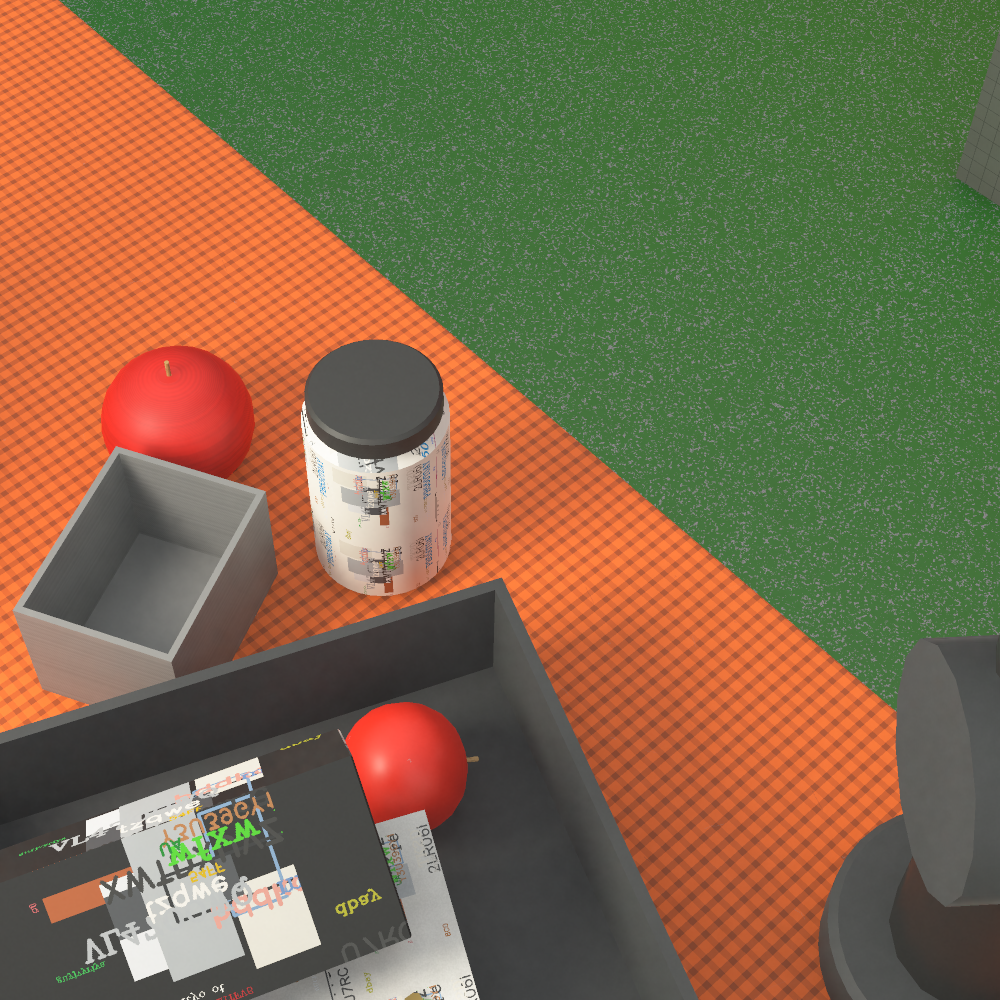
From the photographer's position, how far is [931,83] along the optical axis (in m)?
2.533

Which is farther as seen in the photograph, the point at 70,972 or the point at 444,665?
the point at 444,665

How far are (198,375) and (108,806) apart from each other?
23.4 centimetres

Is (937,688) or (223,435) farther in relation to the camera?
(223,435)

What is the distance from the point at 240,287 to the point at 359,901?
474mm

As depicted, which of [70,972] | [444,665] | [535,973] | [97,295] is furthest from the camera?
[97,295]

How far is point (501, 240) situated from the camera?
2.326 m

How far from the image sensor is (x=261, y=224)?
3.663 ft

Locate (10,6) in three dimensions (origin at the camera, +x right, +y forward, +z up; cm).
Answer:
(-35.0, 124.5, 35.3)

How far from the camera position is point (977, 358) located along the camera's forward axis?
2.213 meters

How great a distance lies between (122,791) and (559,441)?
320 millimetres

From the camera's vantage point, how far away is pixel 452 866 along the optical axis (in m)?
0.849

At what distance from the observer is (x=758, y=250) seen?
7.620 feet

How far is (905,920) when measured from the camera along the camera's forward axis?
0.774 m

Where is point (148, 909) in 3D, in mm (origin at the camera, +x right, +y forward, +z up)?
(-143, 710, -167)

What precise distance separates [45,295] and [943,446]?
4.377 ft

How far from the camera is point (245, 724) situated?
2.855 ft
